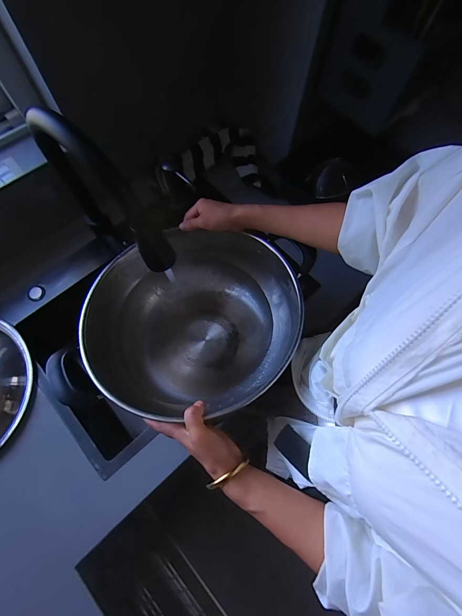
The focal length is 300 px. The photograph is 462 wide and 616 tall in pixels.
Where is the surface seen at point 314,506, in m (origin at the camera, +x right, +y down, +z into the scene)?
(0.091, 0.217, 0.331)

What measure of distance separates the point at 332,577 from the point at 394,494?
149 mm

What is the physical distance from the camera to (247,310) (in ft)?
1.885

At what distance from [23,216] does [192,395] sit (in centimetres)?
50.7

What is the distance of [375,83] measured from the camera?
527mm

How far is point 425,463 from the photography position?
0.181 metres

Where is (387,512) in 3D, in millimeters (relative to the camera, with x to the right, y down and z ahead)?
(105, 137, 203)

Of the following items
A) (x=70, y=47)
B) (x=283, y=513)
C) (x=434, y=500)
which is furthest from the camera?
(x=70, y=47)

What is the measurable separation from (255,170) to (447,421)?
704 millimetres

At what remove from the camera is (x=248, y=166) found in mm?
762

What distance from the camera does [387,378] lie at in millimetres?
215

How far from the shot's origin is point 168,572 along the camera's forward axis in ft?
3.150

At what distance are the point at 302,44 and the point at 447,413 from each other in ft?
2.734

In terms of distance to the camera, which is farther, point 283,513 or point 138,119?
point 138,119

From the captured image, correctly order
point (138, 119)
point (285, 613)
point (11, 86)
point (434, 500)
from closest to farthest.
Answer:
point (434, 500) < point (11, 86) < point (138, 119) < point (285, 613)

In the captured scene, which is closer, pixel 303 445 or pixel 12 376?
pixel 303 445

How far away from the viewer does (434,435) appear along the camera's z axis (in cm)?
18.4

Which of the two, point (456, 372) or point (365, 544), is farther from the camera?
point (365, 544)

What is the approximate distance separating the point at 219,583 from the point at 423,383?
1291mm

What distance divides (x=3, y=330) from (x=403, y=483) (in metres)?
0.758

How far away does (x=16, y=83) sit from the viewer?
53.6cm

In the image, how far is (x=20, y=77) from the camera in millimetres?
535

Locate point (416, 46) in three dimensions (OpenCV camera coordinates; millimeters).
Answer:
(285, -401, 465)
